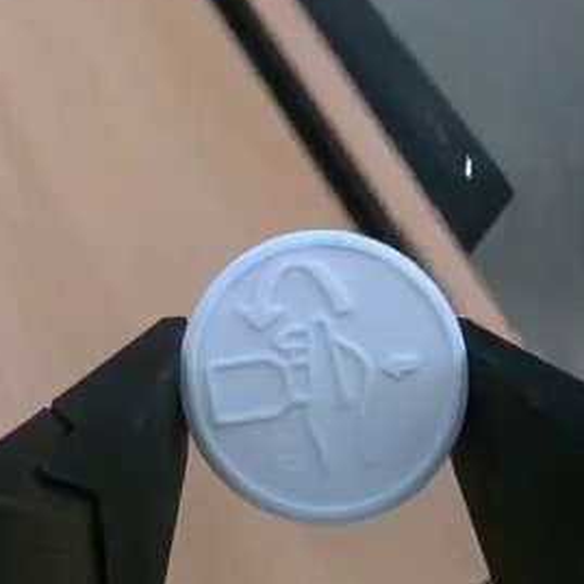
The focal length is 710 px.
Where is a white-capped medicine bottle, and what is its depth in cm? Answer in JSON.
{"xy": [324, 378], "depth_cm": 9.3}
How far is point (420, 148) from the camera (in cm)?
65.9
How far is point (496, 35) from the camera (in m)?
1.259
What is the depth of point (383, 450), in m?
0.091
